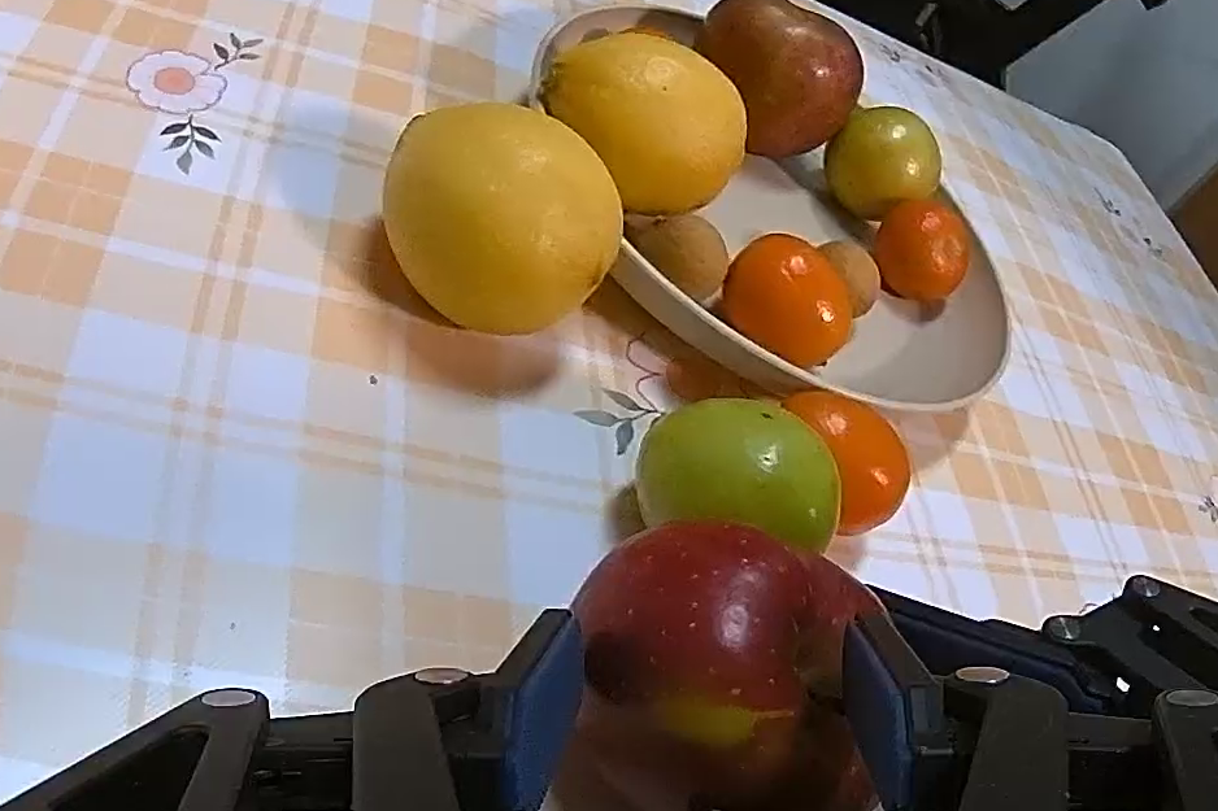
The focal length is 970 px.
How far into the scene is the dark red apple at (710, 624), counting from the camera? 0.142 metres
More than 0.026 metres wide: is that true of the lemon at (501, 214)? (yes/no) Yes
If you measured straight from the plate at (912, 354) to the green fruit at (717, 459) with a ruler, what would you get? 0.155 metres
Identify the one closer to the camera: the green fruit at (717, 459) or the plate at (912, 354). The green fruit
